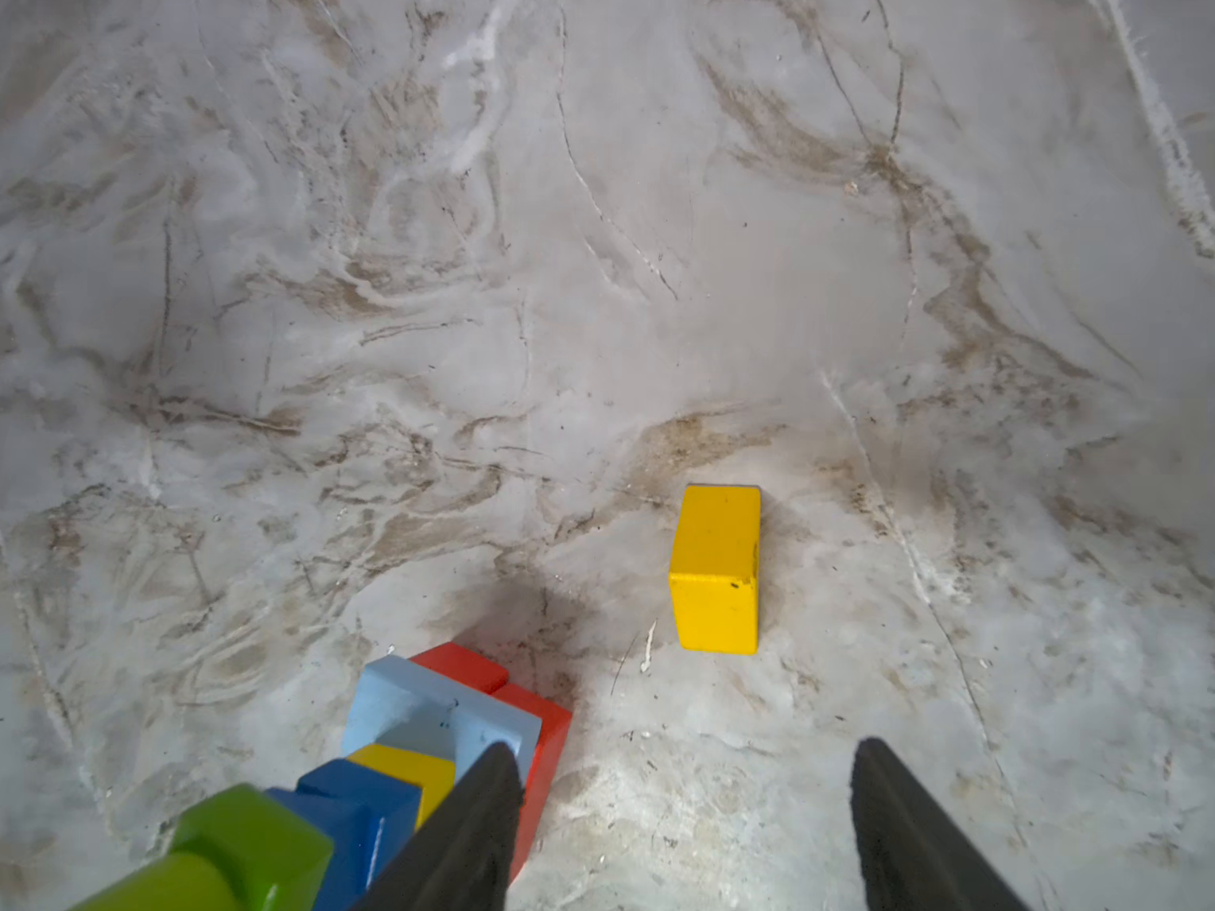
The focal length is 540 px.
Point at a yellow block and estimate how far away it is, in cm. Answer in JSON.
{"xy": [715, 570], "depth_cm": 17.7}
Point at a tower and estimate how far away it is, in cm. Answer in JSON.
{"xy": [397, 785], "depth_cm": 15.3}
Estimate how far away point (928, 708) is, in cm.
18.8
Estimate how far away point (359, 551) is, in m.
0.229
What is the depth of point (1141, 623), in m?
0.179
